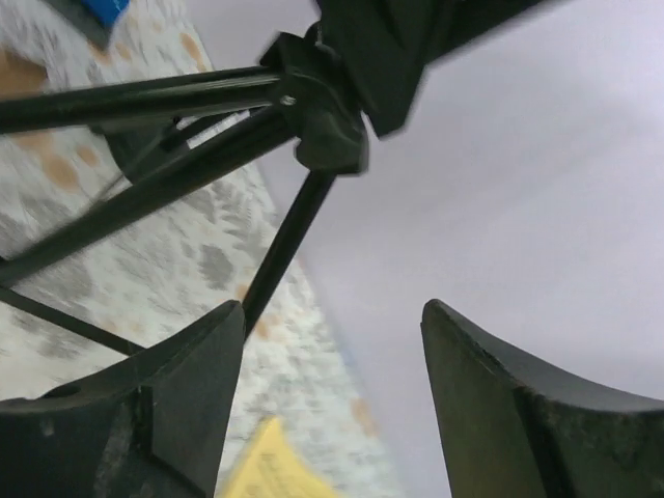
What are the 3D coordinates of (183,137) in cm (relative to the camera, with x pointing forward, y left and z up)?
(48.0, 15.9, 11.9)

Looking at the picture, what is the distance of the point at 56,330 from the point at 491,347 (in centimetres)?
33.4

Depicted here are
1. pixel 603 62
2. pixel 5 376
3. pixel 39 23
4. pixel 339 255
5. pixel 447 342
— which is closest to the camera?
pixel 447 342

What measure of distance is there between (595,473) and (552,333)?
656mm

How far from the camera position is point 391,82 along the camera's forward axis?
0.574 feet

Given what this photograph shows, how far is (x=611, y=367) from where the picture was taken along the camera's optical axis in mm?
625

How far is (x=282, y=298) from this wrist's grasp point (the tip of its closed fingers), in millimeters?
492

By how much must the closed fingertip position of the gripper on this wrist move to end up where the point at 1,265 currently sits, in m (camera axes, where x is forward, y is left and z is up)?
(0.131, 0.208, 0.010)

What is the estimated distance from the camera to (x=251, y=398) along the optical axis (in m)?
0.50

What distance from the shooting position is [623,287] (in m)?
0.60

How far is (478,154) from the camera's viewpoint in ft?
2.02

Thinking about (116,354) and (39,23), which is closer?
(116,354)

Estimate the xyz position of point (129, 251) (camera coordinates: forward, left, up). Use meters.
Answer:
(0.417, 0.189, -0.002)

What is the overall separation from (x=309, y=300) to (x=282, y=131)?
0.53 m

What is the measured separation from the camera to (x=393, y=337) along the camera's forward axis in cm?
71.3

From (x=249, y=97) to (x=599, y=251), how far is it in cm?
58.0

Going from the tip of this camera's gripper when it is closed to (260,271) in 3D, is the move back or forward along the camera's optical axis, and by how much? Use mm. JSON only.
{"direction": "forward", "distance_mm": 81}

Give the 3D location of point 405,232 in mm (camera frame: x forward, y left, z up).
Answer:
(670, -109, 24)

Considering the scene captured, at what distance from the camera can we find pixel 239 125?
207mm

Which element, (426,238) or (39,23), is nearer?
(39,23)

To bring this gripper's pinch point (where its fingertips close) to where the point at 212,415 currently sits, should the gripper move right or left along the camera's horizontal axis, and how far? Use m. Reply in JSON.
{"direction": "left", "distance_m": 0.030}

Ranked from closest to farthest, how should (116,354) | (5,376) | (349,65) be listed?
(349,65) < (5,376) < (116,354)

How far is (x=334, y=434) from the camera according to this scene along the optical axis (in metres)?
0.63

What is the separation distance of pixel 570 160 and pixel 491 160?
0.10 metres

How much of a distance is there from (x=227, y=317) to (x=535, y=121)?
578mm

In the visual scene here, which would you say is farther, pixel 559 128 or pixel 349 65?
pixel 559 128

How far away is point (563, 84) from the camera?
1.864 ft
